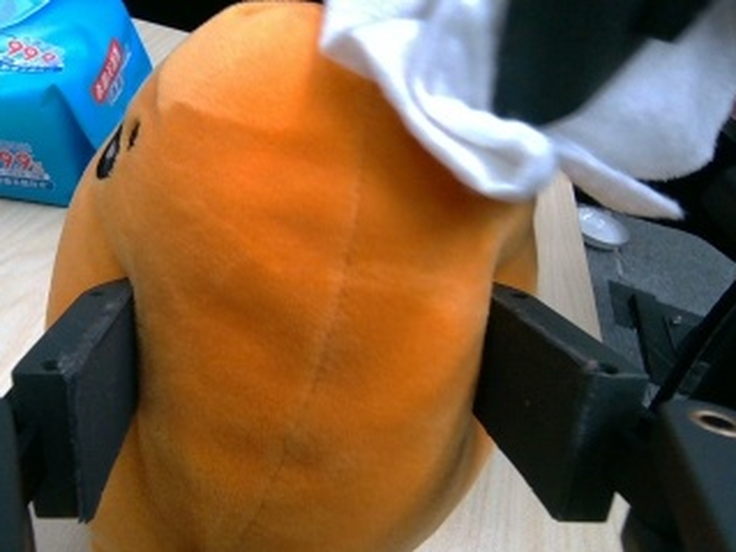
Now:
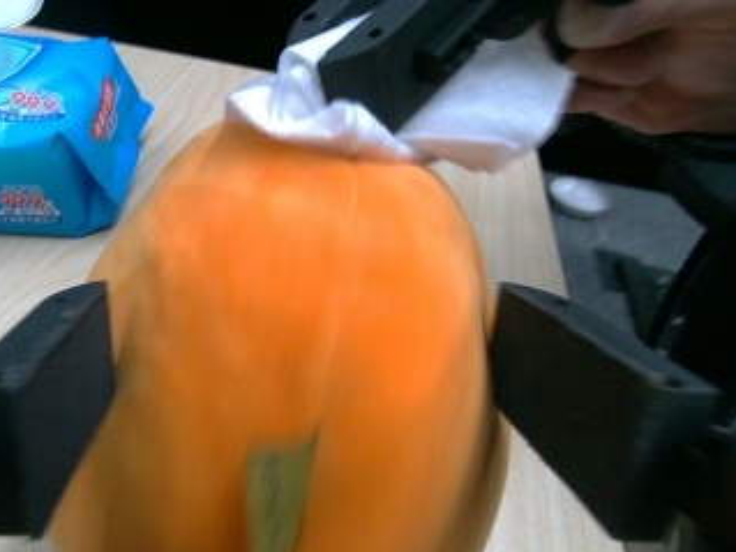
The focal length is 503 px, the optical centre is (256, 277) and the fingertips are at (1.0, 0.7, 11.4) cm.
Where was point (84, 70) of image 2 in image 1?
[90, 27]
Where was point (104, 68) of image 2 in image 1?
[114, 29]
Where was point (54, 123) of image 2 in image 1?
[50, 76]
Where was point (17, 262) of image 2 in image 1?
out of view
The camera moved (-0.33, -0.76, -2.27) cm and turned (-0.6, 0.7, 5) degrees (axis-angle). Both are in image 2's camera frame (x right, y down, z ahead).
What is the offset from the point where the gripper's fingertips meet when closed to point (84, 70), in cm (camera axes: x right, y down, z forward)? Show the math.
Match in image 1: (90, 27)
Lens distortion: small
With the camera's turn undone = (90, 27) rotated by (0.6, -0.7, -5) degrees = (61, 35)
Parallax in y = 35 − 70 = -35 px
Pixels from centre = 35 − 277 = -242 px
Depth = (focal length × move down − pixels from centre × move ahead) ÷ parallax = (503 × (-0.76) − (-242) × (-2.27)) ÷ (-35) = (-382.28 − 549.34) ÷ (-35) = -931.62 ÷ (-35) = 26.6 cm
Right of the camera = (x − centre x) × depth ÷ focal length = (84 − 256) × 26.6 ÷ 503 = -9.1 cm
Down from the camera = (y − centre y) × depth ÷ focal length = (70 − 277) × 26.6 ÷ 503 = -10.9 cm
Offset = (right, down, depth) − fingertips = (-9.1, -10.9, 26.6) − (1.0, 0.7, 11.4) = (-10.1, -11.6, 15.2) cm
Between the fingers? no
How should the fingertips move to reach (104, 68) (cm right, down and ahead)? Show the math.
Match in image 1: (114, 29)
Lens distortion: small
With the camera's turn undone = (114, 29) rotated by (0.6, -0.7, -5) degrees = (85, 35)
Parallax in y = 35 − 68 = -33 px
Pixels from centre = 35 − 277 = -242 px
Depth = (focal length × move down − pixels from centre × move ahead) ÷ parallax = (503 × (-0.76) − (-242) × (-2.27)) ÷ (-33) = (-382.28 − 549.34) ÷ (-33) = -931.62 ÷ (-33) = 28.2 cm
Right of the camera = (x − centre x) × depth ÷ focal length = (104 − 256) × 28.2 ÷ 503 = -8.5 cm
Down from the camera = (y − centre y) × depth ÷ focal length = (68 − 277) × 28.2 ÷ 503 = -11.7 cm
Offset = (right, down, depth) − fingertips = (-8.5, -11.7, 28.2) − (1.0, 0.7, 11.4) = (-9.5, -12.4, 16.8) cm
Between the fingers? no
